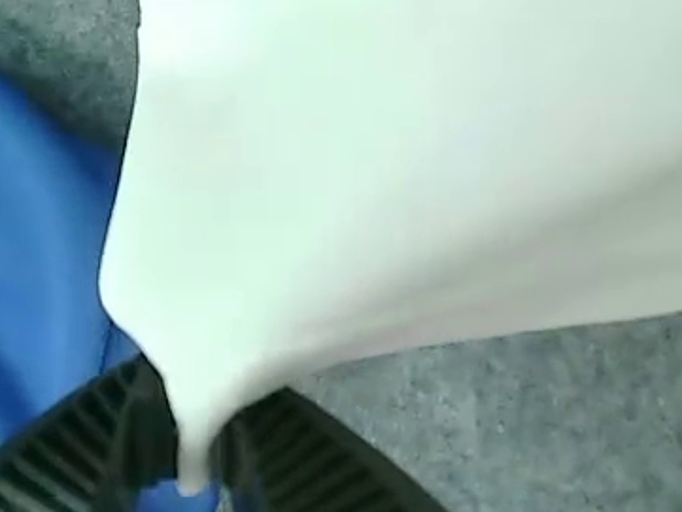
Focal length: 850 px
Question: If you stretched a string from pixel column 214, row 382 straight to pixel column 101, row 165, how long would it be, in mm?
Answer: 69

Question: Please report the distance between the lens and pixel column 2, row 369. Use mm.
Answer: 172

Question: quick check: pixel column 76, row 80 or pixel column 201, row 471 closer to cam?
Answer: pixel column 201, row 471

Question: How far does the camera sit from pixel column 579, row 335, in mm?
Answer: 199

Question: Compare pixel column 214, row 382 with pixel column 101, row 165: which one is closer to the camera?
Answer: pixel column 214, row 382

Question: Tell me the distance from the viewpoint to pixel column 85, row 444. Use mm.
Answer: 103

